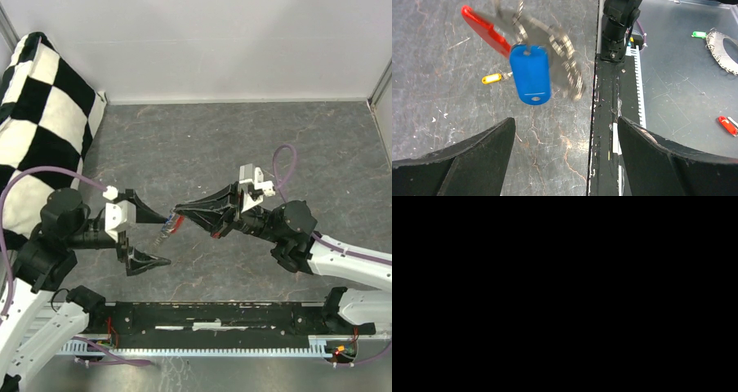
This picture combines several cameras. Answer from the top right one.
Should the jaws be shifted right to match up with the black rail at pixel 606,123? yes
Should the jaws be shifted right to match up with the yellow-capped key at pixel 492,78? no
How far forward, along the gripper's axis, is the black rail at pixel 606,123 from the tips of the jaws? roughly 13.8 centimetres
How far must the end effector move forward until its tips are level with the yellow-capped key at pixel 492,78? roughly 23.9 centimetres
